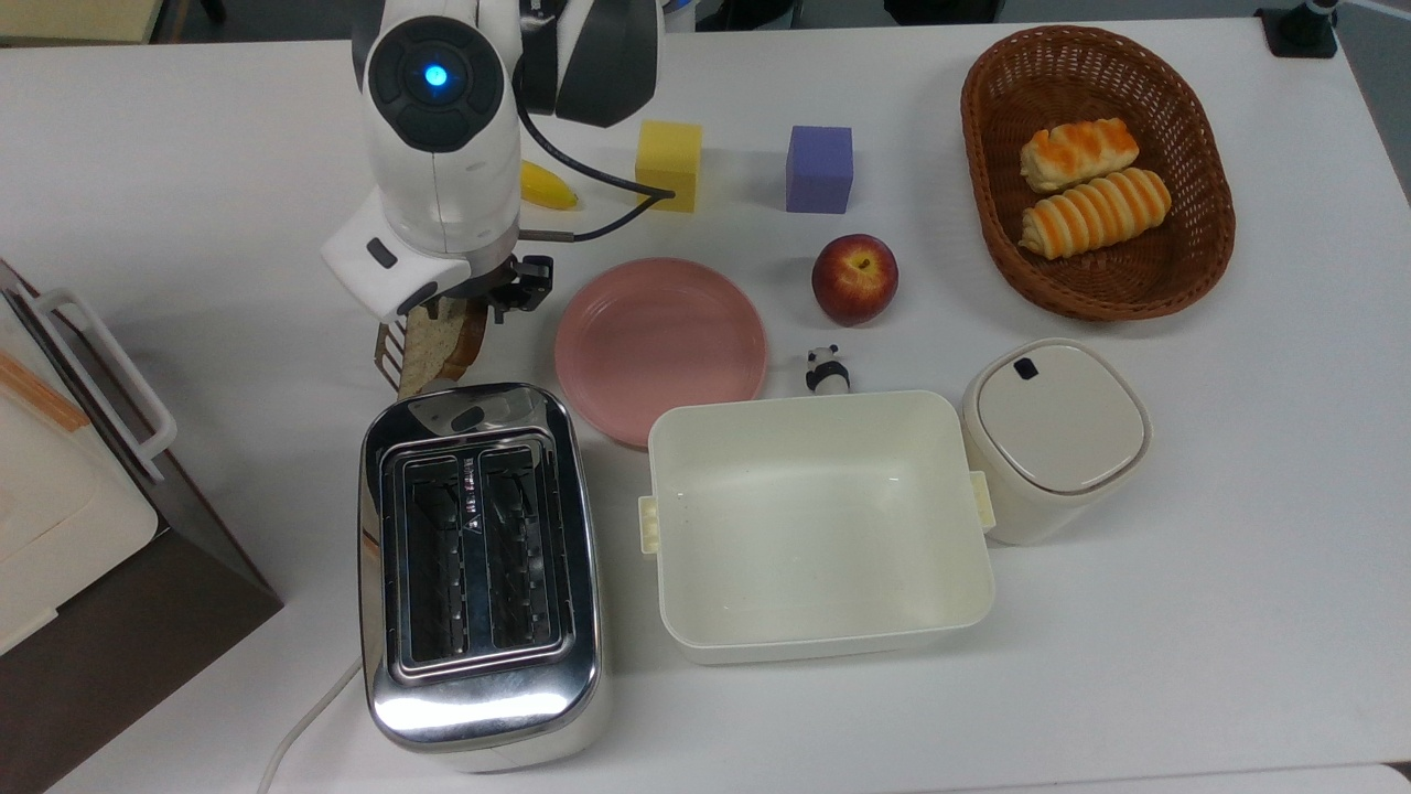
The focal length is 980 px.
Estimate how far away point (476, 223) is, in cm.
59.6
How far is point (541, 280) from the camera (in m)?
0.763
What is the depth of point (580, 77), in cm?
58.8
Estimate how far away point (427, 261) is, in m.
0.630
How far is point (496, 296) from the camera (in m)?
0.776
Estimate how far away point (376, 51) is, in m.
0.511
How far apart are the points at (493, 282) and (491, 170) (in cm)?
18.4
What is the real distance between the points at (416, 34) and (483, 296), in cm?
28.5
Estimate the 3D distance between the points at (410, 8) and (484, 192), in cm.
10.4
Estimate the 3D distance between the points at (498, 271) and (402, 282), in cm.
9.2
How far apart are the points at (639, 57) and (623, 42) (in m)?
0.016
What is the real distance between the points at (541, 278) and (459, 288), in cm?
8.0
